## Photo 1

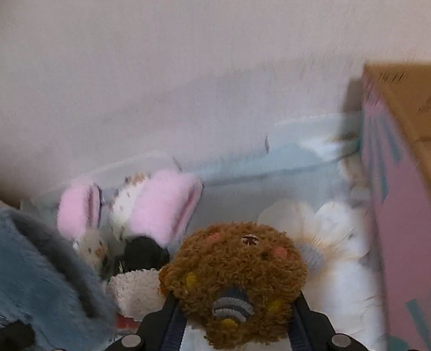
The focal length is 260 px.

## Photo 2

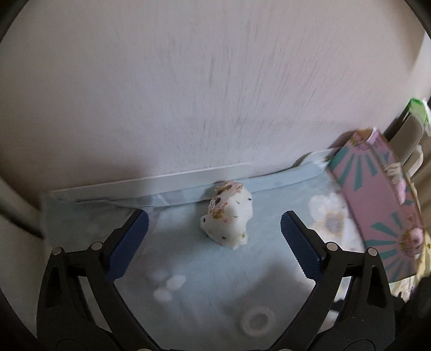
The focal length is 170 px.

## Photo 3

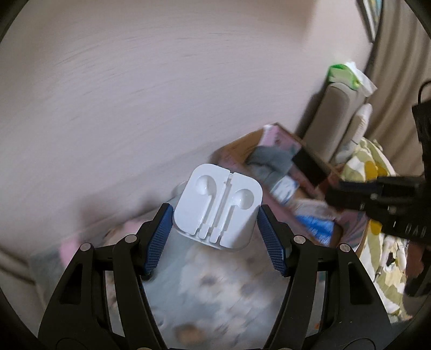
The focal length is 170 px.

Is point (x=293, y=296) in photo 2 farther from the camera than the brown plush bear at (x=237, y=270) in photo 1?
Yes.
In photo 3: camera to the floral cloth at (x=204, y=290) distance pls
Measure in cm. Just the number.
22.8
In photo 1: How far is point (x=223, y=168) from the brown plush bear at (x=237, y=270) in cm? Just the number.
16.5
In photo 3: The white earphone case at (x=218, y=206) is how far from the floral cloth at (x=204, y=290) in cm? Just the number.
20.7
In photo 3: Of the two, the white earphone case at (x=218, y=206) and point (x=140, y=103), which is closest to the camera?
white earphone case at (x=218, y=206)
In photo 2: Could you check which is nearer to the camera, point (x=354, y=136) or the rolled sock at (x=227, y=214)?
rolled sock at (x=227, y=214)
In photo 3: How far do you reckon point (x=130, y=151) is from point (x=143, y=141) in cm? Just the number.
2.2
